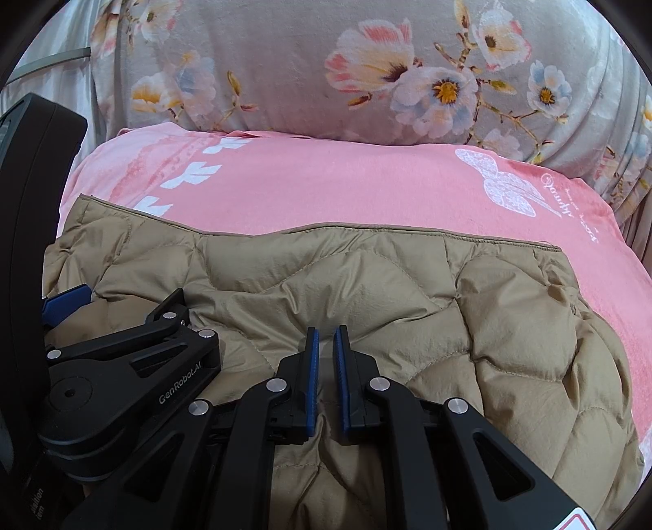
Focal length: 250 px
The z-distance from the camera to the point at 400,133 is 51.3 centimeters.
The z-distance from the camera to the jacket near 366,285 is 12.3 centimeters.
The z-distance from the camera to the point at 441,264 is 13.1 centimeters.
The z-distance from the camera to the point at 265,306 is 12.3 centimeters.
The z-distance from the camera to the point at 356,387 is 7.6 centimeters.
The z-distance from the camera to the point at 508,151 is 48.6 centimeters.
